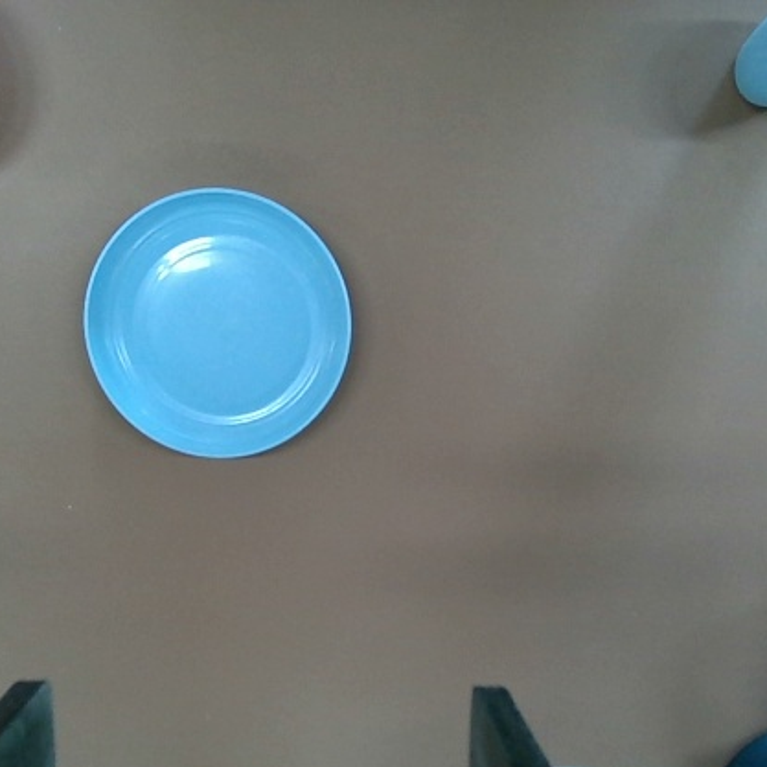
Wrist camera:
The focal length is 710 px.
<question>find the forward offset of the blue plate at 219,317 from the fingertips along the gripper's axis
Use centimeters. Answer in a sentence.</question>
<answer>Projected onto the approach axis, the distance from the fingertips to the blue plate at 219,317 comes to 40.2 cm.</answer>
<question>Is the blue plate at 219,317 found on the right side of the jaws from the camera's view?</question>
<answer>No.</answer>
